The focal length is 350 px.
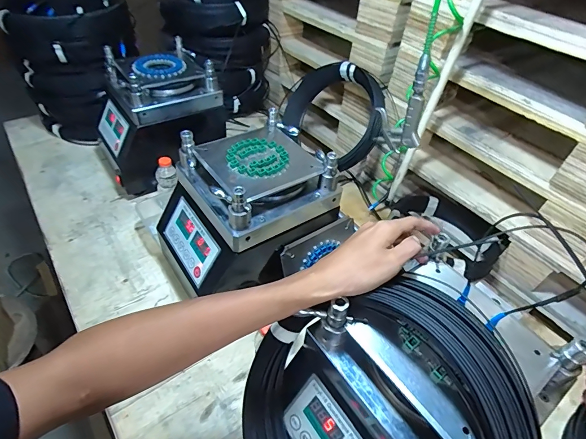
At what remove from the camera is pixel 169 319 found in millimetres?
351

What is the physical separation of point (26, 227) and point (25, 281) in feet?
1.06

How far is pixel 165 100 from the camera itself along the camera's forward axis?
0.79 m

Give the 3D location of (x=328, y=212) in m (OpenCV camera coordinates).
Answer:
(0.064, -0.013, 0.633)

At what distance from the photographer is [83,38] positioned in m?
0.87

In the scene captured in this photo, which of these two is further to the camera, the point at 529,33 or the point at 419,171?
the point at 419,171

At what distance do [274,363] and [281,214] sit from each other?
0.23m

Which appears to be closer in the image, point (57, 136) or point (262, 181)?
point (262, 181)

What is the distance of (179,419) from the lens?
1.802 feet

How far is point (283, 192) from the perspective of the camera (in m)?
0.56

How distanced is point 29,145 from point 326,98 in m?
0.88

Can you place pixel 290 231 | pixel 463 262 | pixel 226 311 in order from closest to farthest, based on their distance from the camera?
1. pixel 226 311
2. pixel 290 231
3. pixel 463 262

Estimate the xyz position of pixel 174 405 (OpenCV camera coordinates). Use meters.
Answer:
(-0.188, 0.296, 0.562)

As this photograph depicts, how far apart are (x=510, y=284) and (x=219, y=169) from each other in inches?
28.19

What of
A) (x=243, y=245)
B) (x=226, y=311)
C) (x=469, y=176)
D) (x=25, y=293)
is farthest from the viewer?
(x=25, y=293)

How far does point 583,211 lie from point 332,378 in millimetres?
587

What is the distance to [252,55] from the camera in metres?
1.13

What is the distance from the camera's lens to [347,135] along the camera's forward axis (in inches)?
46.02

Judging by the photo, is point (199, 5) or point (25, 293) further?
point (25, 293)

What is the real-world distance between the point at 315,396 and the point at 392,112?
765 millimetres

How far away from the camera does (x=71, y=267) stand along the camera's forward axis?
2.400 ft

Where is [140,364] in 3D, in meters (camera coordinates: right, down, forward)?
(-0.146, 0.139, 0.337)

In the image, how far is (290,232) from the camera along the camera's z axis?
596 mm
